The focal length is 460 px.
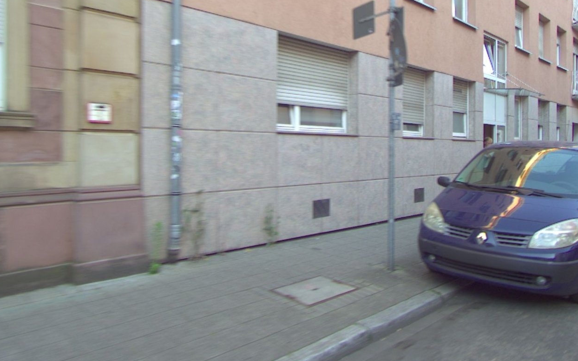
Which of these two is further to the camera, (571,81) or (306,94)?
(571,81)

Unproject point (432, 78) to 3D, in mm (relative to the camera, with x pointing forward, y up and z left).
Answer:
(10120, 2162, -3134)

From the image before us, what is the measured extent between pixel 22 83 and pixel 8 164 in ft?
2.47

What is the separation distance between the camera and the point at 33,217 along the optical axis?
14.2ft

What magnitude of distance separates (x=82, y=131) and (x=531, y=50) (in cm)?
1423

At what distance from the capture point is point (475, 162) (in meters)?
6.11

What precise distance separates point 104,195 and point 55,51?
1.49 meters

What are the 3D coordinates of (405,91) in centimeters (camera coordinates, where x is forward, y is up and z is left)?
(956, 179, -241)

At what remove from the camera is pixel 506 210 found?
4.75 metres

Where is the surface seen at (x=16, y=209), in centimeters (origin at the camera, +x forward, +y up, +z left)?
(423, -26, 254)

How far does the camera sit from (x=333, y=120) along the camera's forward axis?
8.01m

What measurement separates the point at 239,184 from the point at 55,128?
7.92 ft

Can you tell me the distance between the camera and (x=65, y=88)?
458cm

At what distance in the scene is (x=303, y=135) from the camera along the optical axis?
277 inches

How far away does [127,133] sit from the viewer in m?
4.93

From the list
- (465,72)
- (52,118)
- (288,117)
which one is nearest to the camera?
(52,118)

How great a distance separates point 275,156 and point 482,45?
10.1m

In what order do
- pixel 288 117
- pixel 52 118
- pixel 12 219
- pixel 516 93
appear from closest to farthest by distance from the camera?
1. pixel 12 219
2. pixel 52 118
3. pixel 288 117
4. pixel 516 93

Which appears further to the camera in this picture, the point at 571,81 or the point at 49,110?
the point at 571,81

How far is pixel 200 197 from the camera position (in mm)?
5740

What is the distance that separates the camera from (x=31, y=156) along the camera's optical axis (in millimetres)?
4416

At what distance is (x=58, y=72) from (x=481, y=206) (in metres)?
4.57

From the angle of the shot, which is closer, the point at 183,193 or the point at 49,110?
the point at 49,110
